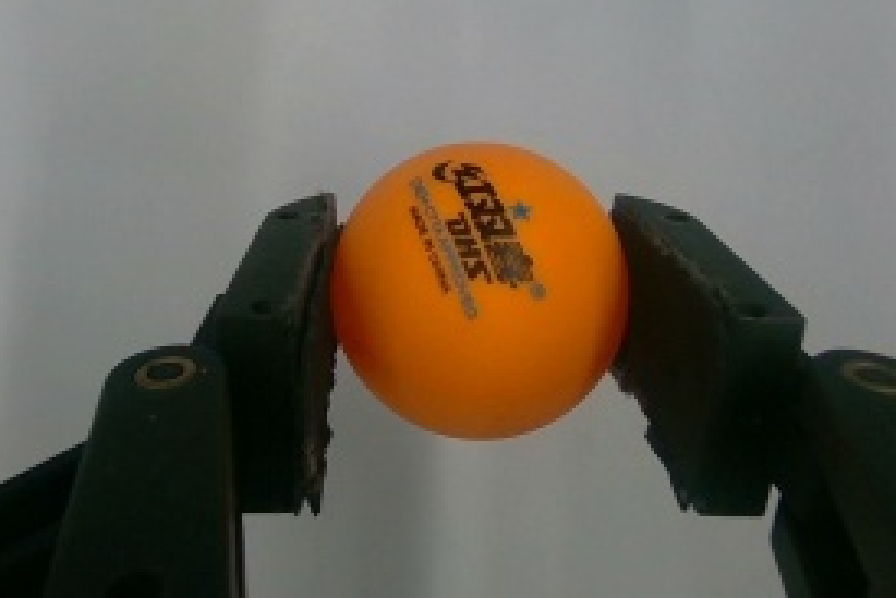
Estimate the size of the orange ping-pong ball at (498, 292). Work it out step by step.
Real size ≈ 3.3 cm
Edge pixels: (331, 292), (626, 292)
Size in pixels = 626 − 331 = 295 px
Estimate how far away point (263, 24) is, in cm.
18.8
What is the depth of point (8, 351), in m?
0.18
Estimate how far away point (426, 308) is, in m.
0.07
